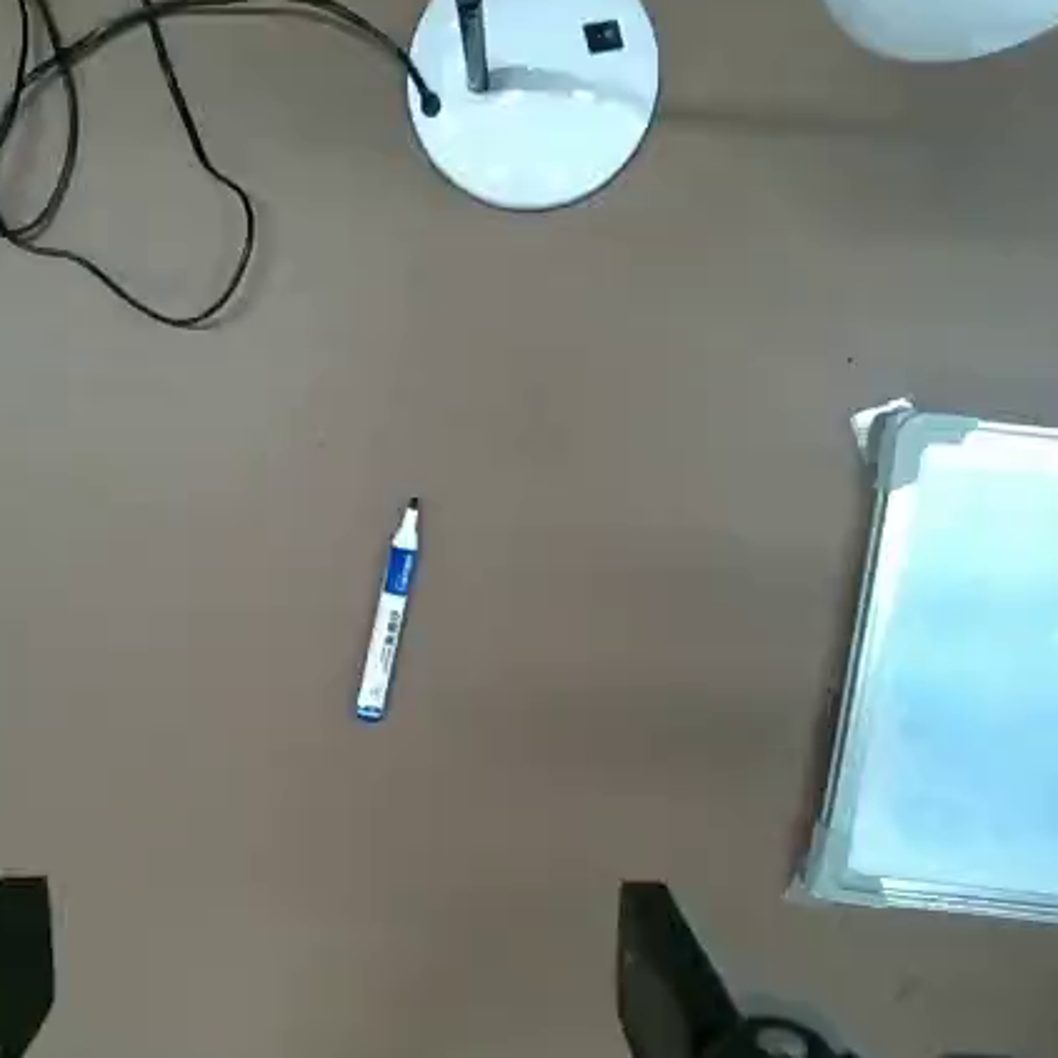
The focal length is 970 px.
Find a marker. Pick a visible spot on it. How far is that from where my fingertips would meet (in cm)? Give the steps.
Where the fingertips would meet: at (340, 896), depth ≈ 15.6 cm
Marker: at (401, 554), depth ≈ 57.3 cm
Ahead = object depth − fingertip depth = 57.3 − 15.6 = 41.7 cm
Right of the fingertips ≈ 1.4 cm
Down from the fingertips ≈ -6.7 cm
Distance = √(ahead² + right² + down²) = √(41.7² + 1.4² + (-6.7)²) = 42.3 cm
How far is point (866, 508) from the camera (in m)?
0.57
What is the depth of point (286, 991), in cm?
61.8
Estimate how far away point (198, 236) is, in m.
0.56
